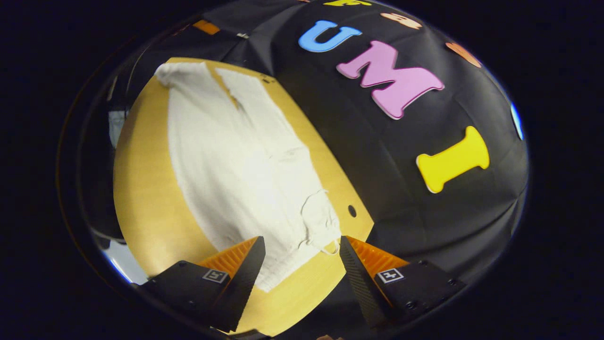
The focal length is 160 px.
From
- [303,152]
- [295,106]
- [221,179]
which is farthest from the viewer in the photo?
[295,106]

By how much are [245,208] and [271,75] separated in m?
1.04

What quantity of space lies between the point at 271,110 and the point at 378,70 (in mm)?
470

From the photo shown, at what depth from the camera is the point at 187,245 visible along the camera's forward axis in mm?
144

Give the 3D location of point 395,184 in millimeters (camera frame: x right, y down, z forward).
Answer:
(355, 48, 505)

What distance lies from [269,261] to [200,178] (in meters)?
0.20

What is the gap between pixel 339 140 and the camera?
64.0cm

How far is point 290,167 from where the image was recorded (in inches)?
16.07

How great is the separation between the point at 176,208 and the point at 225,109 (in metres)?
0.33

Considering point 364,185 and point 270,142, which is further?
point 364,185

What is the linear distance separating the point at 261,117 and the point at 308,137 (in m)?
0.24

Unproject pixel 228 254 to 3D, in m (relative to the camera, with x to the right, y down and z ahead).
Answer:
(-0.060, 0.073, 0.095)

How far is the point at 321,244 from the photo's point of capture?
0.31 metres

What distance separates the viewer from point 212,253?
0.17 metres

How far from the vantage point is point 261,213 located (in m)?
0.26

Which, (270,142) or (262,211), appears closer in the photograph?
(262,211)

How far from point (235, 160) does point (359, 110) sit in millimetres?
509

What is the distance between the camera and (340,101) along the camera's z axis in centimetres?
57.5

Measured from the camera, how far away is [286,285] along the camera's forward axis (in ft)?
0.66

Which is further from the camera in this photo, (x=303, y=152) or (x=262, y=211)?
(x=303, y=152)

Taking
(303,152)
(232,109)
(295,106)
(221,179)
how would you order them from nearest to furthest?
(221,179) → (232,109) → (303,152) → (295,106)

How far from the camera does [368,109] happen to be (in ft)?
1.64

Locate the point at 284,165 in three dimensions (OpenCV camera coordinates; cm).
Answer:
(-4.8, -2.6, 39.6)
